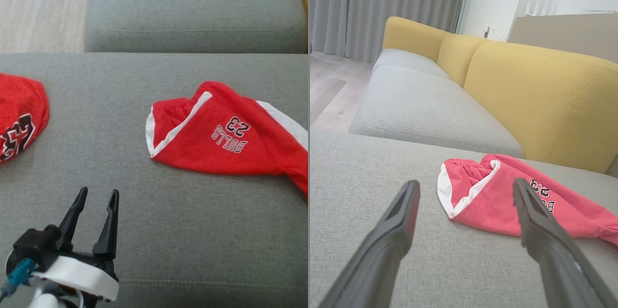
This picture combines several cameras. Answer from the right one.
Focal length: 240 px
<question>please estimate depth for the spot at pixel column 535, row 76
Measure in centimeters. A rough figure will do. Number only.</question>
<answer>91</answer>
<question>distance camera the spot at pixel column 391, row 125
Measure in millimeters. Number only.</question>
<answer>665</answer>
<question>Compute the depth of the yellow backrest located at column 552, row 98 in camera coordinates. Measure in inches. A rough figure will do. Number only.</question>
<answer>31</answer>
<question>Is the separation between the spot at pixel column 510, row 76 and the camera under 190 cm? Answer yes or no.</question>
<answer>Yes</answer>
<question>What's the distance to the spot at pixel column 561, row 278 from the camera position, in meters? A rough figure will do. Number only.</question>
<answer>0.06</answer>
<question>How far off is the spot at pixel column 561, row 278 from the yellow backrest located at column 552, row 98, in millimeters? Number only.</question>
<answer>815</answer>
